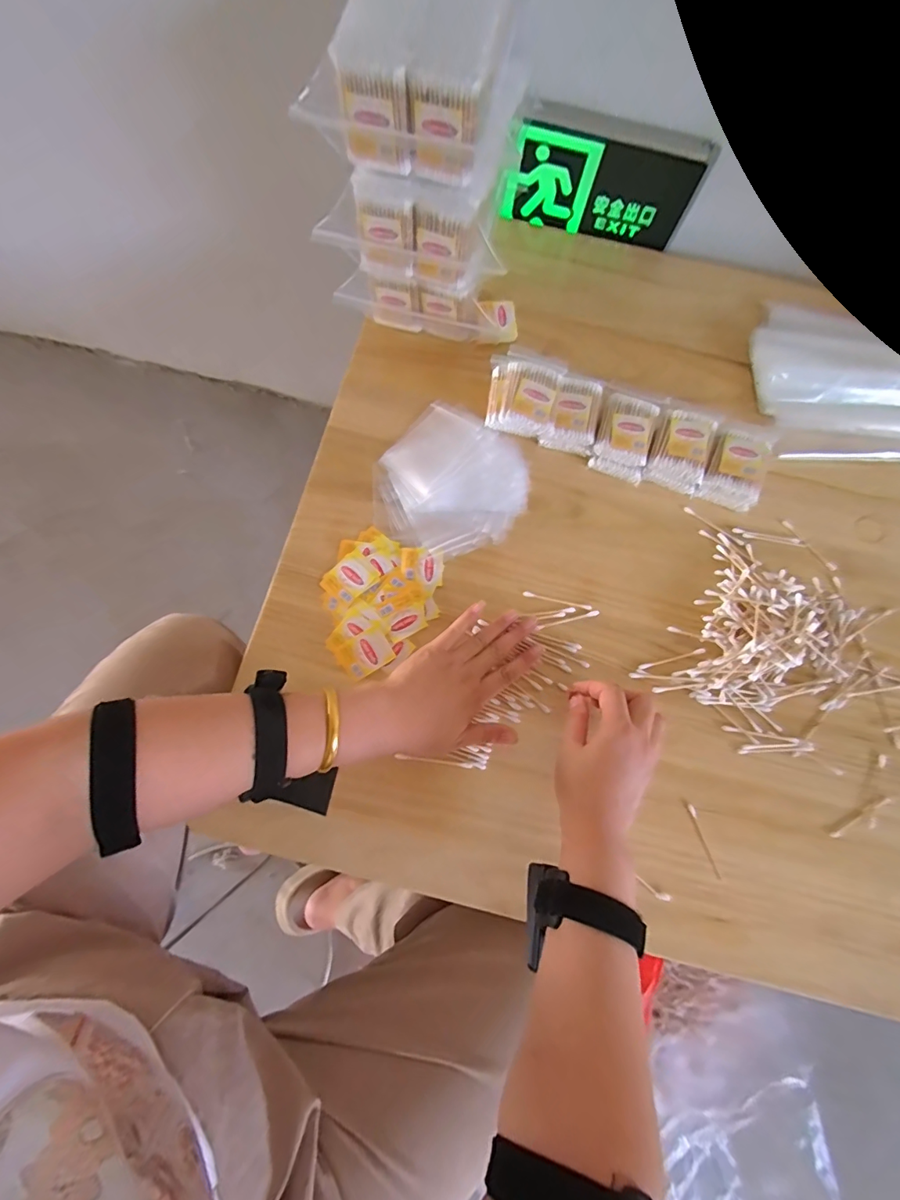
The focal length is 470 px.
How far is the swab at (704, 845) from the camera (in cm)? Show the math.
Edge pixels: (686, 799), (719, 881)
True span ≈ 8.0 cm
Span in pixels = √((719 - 686)² + (881 - 799)²) = 88 px
Distance = focal length × true span / span in pixels = 470 × 8.0 / 88 = 42.7 cm
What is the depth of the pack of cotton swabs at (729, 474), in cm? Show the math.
Edge pixels: (754, 426), (723, 507)
True span ≈ 9.2 cm
Span in pixels = √((754 - 723)² + (507 - 426)²) = 87 px
Distance = focal length × true span / span in pixels = 470 × 9.2 / 87 = 49.7 cm
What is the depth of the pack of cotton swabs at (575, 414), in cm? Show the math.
Edge pixels: (582, 376), (562, 452)
True span ≈ 8.5 cm
Span in pixels = √((582 - 562)² + (452 - 376)²) = 79 px
Distance = focal length × true span / span in pixels = 470 × 8.5 / 79 = 50.6 cm
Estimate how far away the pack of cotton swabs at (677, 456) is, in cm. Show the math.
Edge pixels: (696, 408), (668, 489)
True span ≈ 9.2 cm
Span in pixels = √((696 - 668)² + (489 - 408)²) = 86 px
Distance = focal length × true span / span in pixels = 470 × 9.2 / 86 = 50.3 cm
